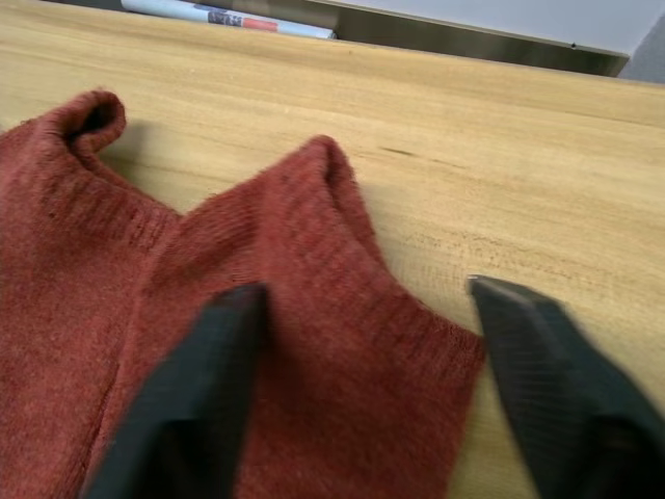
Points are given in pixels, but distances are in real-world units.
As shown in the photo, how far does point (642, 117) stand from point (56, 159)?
0.678 feet

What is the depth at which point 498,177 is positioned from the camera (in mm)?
147

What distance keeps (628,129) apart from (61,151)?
7.83 inches

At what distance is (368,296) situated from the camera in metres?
0.092

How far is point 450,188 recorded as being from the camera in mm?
145

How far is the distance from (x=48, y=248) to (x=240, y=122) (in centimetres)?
8.0

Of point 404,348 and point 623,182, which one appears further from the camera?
point 623,182

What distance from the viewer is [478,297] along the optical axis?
8.7 cm

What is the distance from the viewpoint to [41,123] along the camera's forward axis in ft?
0.437

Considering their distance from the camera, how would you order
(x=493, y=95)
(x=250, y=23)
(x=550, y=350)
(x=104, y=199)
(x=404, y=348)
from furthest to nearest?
(x=250, y=23) > (x=493, y=95) > (x=104, y=199) > (x=404, y=348) > (x=550, y=350)

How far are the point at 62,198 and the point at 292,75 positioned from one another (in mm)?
96

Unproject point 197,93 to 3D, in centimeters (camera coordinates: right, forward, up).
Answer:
(-5.3, 16.2, 6.2)

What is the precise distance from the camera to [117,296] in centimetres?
11.4

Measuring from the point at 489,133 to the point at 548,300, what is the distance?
0.303ft

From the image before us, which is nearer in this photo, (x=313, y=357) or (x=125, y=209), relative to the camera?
(x=313, y=357)

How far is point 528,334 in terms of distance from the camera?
77mm

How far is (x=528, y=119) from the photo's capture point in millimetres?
155

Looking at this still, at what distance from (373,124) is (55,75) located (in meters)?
0.133

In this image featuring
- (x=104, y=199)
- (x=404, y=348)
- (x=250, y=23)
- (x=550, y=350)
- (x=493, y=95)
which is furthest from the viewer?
(x=250, y=23)

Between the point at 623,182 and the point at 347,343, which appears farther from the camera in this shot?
the point at 623,182

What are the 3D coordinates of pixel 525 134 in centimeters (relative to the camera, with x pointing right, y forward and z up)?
(7.4, 15.3, 4.3)

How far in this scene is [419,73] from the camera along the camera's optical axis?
0.535ft

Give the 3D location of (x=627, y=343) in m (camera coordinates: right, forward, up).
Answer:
(0.091, 0.123, -0.030)
